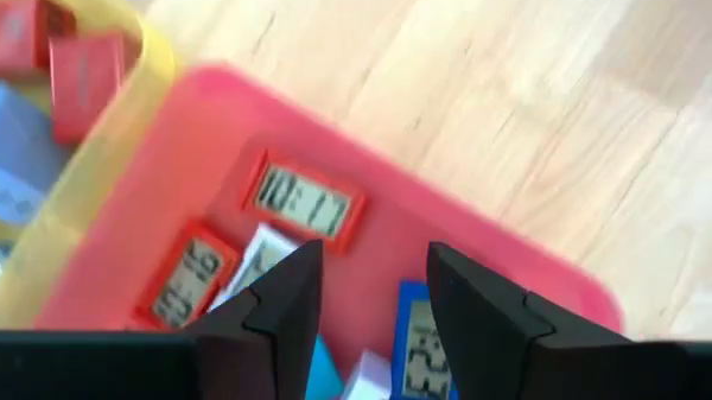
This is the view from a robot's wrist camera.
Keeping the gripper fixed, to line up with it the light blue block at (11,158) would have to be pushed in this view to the right.
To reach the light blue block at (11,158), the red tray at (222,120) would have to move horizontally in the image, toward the left.
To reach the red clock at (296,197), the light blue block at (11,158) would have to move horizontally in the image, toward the right.
